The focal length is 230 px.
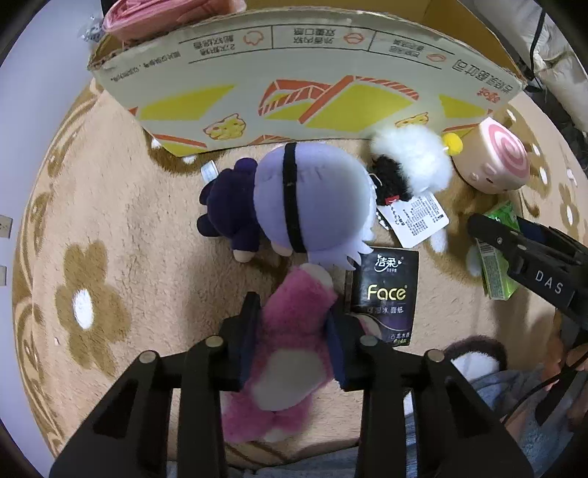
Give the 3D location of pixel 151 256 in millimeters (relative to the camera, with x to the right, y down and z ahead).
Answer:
(-101, 12, 142)

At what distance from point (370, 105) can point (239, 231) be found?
107 mm

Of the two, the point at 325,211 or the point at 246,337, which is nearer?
the point at 246,337

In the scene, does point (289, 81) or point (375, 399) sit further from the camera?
point (289, 81)

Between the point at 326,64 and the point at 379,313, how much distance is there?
0.14 metres

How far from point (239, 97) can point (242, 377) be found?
0.12 metres

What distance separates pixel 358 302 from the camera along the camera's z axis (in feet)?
0.41

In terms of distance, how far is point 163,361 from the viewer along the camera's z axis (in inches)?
2.64

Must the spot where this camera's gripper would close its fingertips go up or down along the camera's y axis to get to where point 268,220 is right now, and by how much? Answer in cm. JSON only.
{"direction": "up", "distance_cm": 4.5}

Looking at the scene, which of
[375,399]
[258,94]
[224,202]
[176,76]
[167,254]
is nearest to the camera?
[375,399]

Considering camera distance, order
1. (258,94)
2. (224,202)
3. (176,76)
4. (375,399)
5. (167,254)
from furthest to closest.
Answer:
(167,254) > (224,202) > (258,94) > (176,76) > (375,399)

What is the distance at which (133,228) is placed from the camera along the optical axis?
14.3cm

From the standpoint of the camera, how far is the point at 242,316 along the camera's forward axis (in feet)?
0.31

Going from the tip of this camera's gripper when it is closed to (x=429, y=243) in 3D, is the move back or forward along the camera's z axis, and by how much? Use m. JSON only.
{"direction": "forward", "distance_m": 0.021}

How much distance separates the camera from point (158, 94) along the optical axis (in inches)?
3.14

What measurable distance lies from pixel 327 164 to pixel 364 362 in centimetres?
8.8

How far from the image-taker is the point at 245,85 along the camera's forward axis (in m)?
0.09

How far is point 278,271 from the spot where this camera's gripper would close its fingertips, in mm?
22

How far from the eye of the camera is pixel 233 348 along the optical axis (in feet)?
0.24

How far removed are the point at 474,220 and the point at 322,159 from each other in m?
0.13

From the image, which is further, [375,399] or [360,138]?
[360,138]

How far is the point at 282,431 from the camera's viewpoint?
0.09 meters

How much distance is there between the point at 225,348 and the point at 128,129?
0.691 ft

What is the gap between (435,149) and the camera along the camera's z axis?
0.364 feet

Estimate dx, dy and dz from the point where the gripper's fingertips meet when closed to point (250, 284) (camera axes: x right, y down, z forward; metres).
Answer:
(-0.026, -0.006, 0.012)

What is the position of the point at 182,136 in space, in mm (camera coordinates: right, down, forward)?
(-70, -67, 124)

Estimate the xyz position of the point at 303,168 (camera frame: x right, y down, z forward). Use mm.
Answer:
(6, -34, 104)
